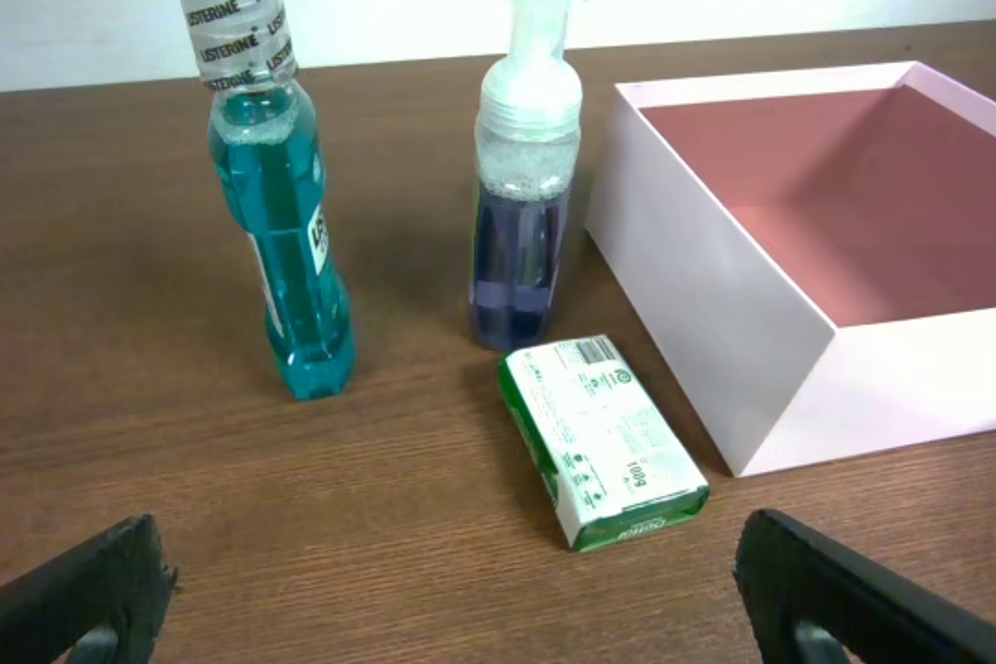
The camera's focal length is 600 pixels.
If the image were flipped so that up becomes down, which side of the blue mouthwash bottle at (262, 128) would the plastic bottle at (528, 113) be on, left or right?
Options: right | left
right
Listing them left to right as the camera sees them, which should I name first, the blue mouthwash bottle at (262, 128) or the plastic bottle at (528, 113)?
Options: the plastic bottle | the blue mouthwash bottle
the blue mouthwash bottle
